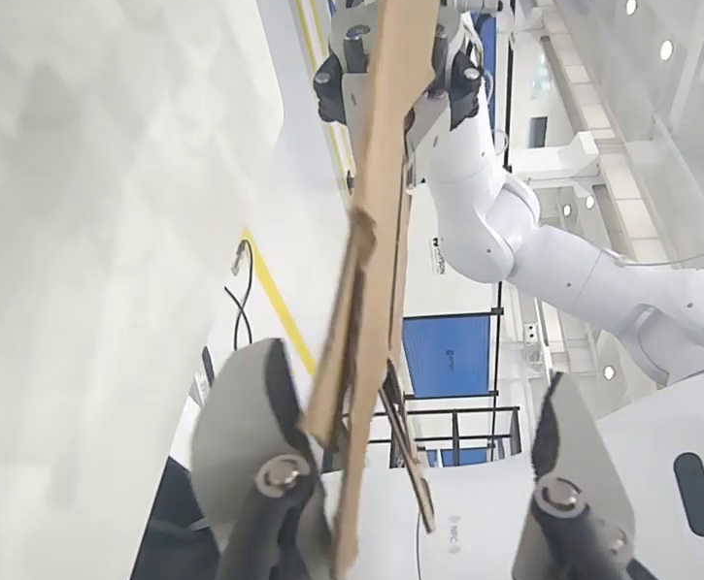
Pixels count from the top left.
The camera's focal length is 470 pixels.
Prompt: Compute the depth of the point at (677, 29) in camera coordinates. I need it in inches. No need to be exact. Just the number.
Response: 191

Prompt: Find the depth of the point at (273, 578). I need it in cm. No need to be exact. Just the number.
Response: 7

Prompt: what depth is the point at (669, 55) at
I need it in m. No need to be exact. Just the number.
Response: 5.00

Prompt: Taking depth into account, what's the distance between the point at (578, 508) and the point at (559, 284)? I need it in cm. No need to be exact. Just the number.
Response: 51

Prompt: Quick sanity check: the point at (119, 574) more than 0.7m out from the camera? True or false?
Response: false

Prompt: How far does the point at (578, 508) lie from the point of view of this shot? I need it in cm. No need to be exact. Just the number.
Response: 7

